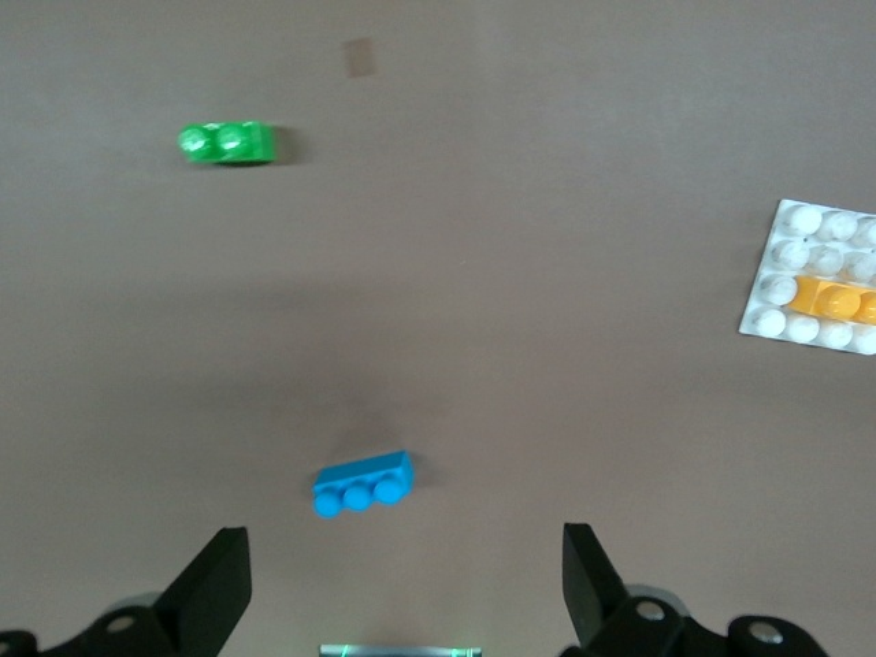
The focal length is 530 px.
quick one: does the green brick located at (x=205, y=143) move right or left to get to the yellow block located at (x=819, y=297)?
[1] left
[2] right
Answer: 2
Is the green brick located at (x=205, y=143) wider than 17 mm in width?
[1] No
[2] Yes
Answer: 2
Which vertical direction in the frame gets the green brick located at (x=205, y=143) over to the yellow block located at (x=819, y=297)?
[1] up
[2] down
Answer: 2
